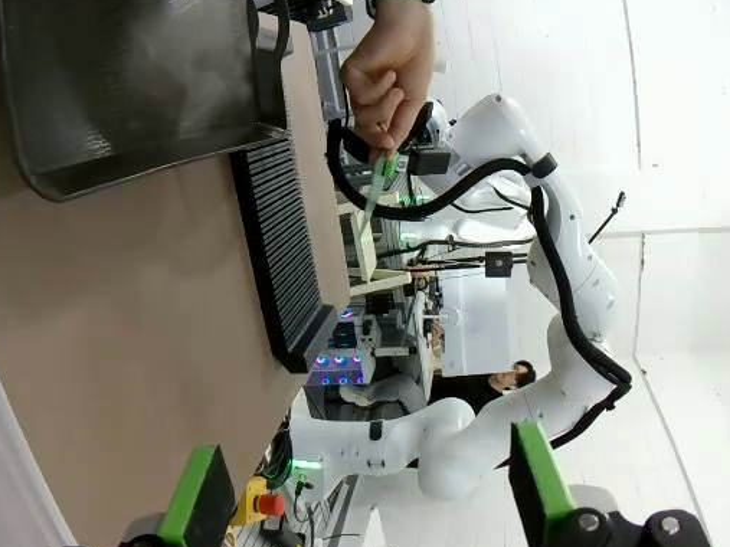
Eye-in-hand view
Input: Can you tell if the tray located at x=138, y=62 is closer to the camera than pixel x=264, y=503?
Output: yes
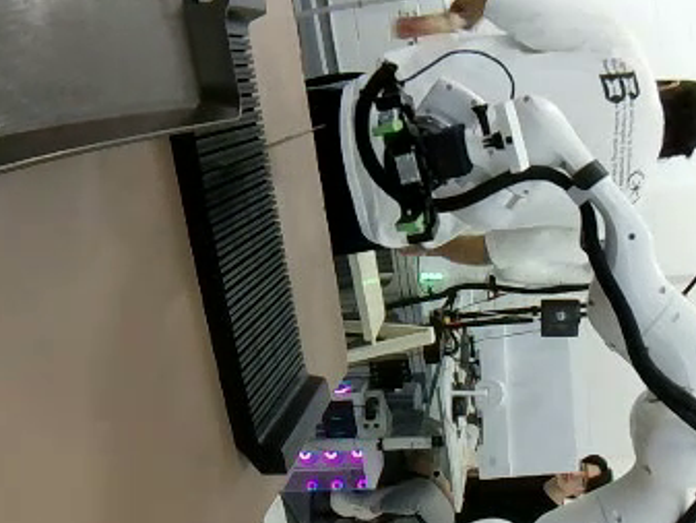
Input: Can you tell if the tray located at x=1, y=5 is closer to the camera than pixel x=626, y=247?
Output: yes
